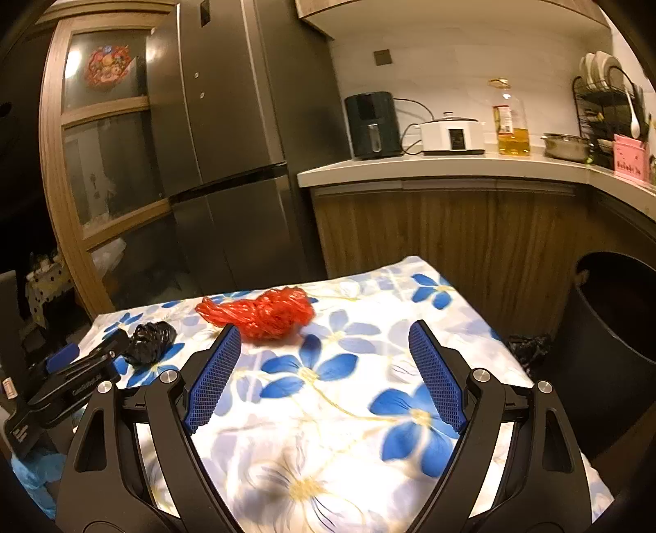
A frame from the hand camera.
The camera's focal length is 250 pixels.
Judging from the image, how far is the steel fridge at (230,164) from point (226,432) (centimetres)? Return JSON.
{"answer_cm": 80.8}
Work out how far point (437,95) is from the camera's viewpoint. I need it in centimetres. Return JSON.
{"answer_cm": 92.5}
Pick the farther one: the kitchen counter at (451,168) or point (150,120). Return JSON.
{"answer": "point (150,120)"}
Which of the air fryer at (373,125) or the black bag scrap at (529,349) is the shorter distance from the camera? Return JSON.
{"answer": "black bag scrap"}
For this image, determine the depth of the red bag at (263,314). I need it in centimetres. Return JSON.
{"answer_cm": 26.5}
Which is nearer to us in this shot, the steel fridge at (230,164) or point (311,249)? Return JSON.
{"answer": "steel fridge at (230,164)"}
Check: point (248,125) nearer than 40 cm to camera? Return JSON.
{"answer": false}
Taking 7.2 cm as the threshold, is point (226,432) beyond it from the camera? Return JSON.
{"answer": true}
